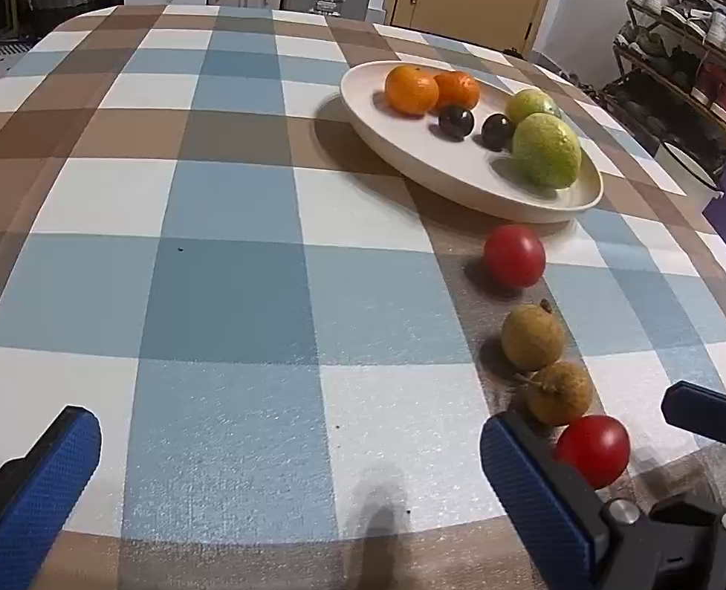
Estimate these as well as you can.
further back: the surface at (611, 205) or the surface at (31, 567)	the surface at (611, 205)
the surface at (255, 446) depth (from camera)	0.152 metres
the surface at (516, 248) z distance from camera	0.228 metres
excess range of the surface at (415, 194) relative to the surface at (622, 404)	0.072 metres
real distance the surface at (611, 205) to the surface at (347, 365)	0.308 metres
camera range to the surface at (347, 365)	0.185 metres
